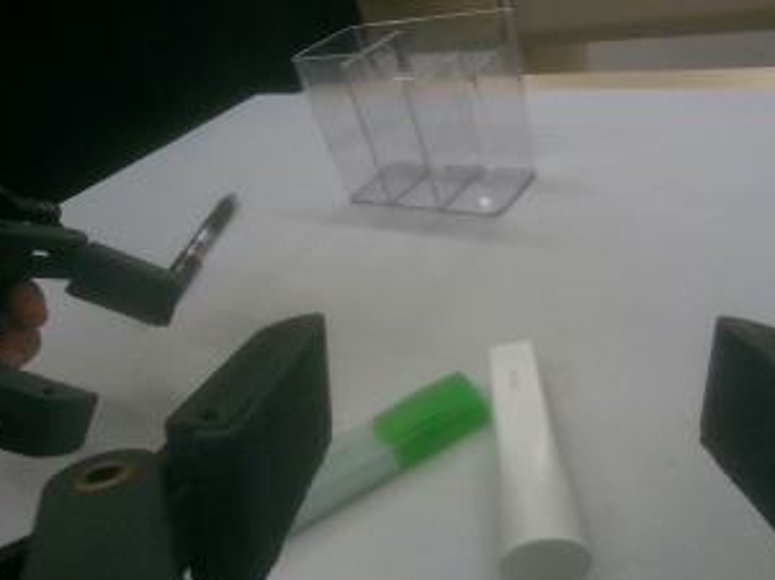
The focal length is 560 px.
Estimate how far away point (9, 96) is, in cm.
107.5
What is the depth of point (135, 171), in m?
0.567
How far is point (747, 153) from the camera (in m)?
0.335
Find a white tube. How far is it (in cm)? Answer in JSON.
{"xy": [547, 552], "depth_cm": 15.4}
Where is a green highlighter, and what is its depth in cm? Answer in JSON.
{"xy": [441, 413], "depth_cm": 21.1}
